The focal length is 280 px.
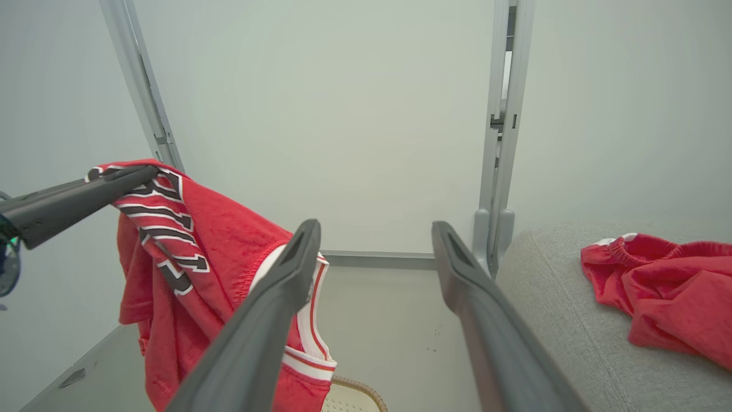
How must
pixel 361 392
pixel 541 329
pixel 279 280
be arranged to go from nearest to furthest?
pixel 279 280 < pixel 541 329 < pixel 361 392

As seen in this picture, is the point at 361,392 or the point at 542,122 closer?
the point at 361,392

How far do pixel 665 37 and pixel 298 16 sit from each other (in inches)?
32.64

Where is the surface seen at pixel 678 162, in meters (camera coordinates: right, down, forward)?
(0.765, -0.106, 0.649)

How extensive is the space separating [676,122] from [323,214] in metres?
0.93

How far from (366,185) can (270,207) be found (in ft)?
1.10

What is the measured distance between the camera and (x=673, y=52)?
22.41 inches

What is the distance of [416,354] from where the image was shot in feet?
2.13

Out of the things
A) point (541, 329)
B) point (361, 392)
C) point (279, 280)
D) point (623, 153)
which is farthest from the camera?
point (623, 153)

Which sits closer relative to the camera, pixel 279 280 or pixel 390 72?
pixel 279 280

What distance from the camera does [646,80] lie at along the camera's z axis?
601 millimetres

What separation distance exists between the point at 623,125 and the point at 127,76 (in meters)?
1.23

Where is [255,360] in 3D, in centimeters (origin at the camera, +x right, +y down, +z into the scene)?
(-2.3, 3.3, 5.9)

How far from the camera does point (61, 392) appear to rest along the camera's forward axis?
0.62 metres

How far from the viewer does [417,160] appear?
0.77m

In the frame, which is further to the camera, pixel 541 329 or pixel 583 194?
pixel 583 194

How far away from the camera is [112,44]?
26.23 inches

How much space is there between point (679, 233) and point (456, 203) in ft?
1.52

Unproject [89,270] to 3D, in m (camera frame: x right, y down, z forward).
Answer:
(-0.635, 0.149, 0.621)

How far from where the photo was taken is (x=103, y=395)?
2.007 feet

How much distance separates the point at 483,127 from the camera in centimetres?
71.2

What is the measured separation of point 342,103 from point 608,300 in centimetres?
67.2

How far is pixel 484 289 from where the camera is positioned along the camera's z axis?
0.252 feet
